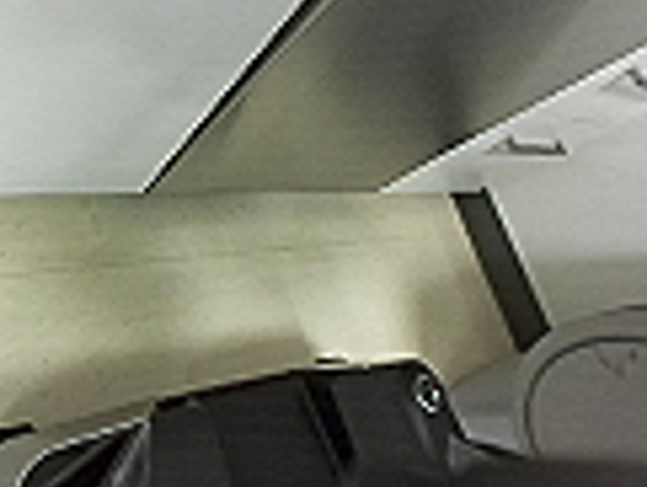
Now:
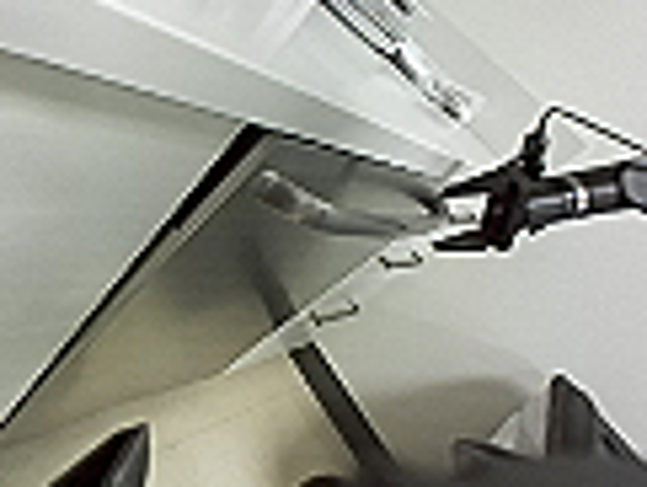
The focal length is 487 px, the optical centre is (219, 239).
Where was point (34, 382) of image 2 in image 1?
[213, 110]
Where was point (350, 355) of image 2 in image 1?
[529, 209]
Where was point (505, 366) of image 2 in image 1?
out of view
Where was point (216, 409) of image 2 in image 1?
[365, 228]
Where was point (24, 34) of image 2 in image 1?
out of view
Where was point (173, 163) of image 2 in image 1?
out of view
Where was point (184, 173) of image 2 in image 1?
out of view
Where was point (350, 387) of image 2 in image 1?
[518, 244]
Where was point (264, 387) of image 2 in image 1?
[419, 223]
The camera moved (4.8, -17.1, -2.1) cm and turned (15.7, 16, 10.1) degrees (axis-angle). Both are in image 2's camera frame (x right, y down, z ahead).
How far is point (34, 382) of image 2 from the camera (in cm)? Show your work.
Same point in image 1: (213, 110)
Lens distortion: small
With the camera's turn undone = (213, 110) rotated by (-15.7, -16, -10.1) degrees = (64, 259)
Shift in y = 259 − 382 = -123 px
Pixels from centre = 259 − 239 = 20 px
Depth = (focal length × move down − pixels from centre × move ahead) / shift = (487 × (-17.1) − 20 × (-2.1)) / (-123) = (-8327.7 − (-42)) / (-123) = -8285.7 / (-123) = 67.4 cm
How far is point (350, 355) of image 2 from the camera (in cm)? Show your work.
Same point in image 1: (529, 209)
Lens distortion: small
With the camera's turn undone = (529, 209) rotated by (-15.7, -16, -10.1) degrees = (367, 302)
Shift in y = 302 − 355 = -53 px
Pixels from centre = 302 − 239 = 63 px
Depth = (focal length × move down − pixels from centre × move ahead) / shift = (487 × (-17.1) − 63 × (-2.1)) / (-53) = (-8327.7 − (-132.3)) / (-53) = -8195.4 / (-53) = 154.6 cm
